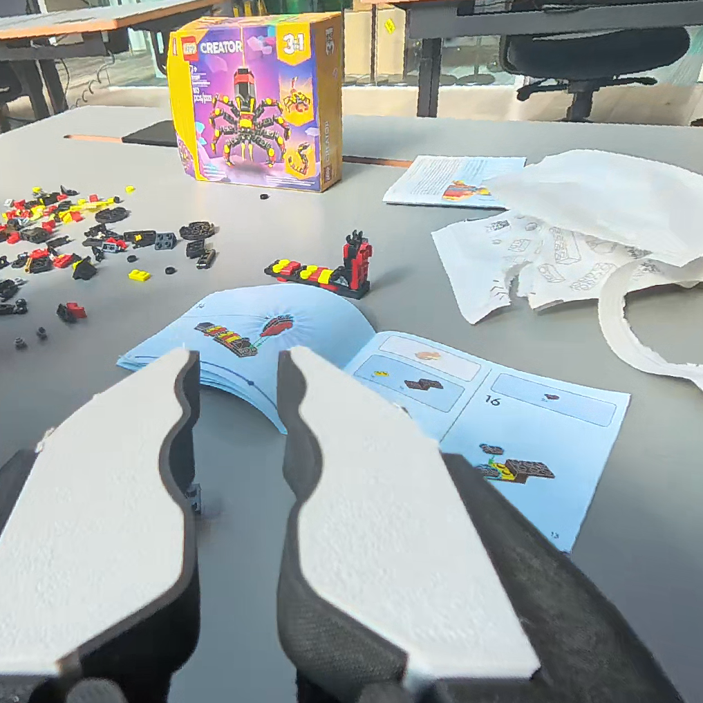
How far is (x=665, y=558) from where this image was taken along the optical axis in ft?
0.751

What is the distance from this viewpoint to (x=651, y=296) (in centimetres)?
38.3

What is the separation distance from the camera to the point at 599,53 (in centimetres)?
213.1

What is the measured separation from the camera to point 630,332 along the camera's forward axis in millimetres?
346

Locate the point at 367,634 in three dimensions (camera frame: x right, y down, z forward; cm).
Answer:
(0.1, 3.4, 6.5)

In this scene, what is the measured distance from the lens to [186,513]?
77 millimetres

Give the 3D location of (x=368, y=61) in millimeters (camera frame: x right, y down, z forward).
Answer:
(35, -2118, 4439)

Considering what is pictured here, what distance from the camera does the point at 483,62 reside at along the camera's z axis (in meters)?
4.110

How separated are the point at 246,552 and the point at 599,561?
13.4cm

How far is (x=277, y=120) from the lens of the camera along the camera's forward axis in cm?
53.6

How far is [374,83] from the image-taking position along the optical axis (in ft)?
14.616

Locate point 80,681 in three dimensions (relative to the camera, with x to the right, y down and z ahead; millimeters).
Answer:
(-30, 37, 54)

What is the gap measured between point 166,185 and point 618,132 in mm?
470

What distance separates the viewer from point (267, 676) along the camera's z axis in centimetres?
18.1
